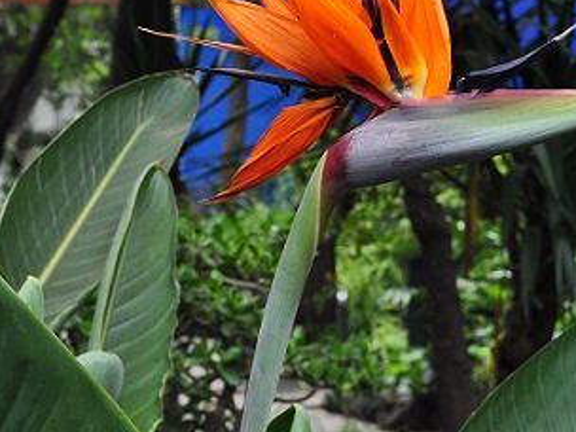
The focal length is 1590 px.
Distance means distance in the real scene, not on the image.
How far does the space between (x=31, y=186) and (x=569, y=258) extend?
3.24 metres

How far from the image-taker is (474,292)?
850cm

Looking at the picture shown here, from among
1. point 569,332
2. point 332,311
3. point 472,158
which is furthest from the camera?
point 332,311

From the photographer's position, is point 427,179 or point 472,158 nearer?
point 472,158

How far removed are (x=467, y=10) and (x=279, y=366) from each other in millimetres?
3932

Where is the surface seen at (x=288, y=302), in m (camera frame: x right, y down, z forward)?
(0.00, 0.05, 0.96)

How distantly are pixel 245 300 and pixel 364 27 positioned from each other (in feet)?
11.9

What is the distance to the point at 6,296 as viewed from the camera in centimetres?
93

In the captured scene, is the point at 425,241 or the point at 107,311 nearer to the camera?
the point at 107,311

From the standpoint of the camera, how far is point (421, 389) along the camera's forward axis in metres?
7.62

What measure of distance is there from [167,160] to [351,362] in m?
4.24

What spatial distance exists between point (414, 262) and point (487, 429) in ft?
30.8

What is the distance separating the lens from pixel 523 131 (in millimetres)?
854

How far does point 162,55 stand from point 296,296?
172 inches

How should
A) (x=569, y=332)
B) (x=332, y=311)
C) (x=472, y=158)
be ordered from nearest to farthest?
(x=472, y=158), (x=569, y=332), (x=332, y=311)

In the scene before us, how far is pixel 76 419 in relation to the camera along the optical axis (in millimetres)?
994

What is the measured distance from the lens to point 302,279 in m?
0.95

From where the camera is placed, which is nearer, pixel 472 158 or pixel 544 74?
pixel 472 158

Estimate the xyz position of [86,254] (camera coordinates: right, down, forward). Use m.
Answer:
(-0.21, 0.04, 1.67)

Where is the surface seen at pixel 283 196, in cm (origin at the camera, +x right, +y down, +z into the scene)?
(-3, -14, 1114)

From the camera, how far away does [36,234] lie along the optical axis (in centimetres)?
166

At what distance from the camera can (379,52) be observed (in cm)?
92

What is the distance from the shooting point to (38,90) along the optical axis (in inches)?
623
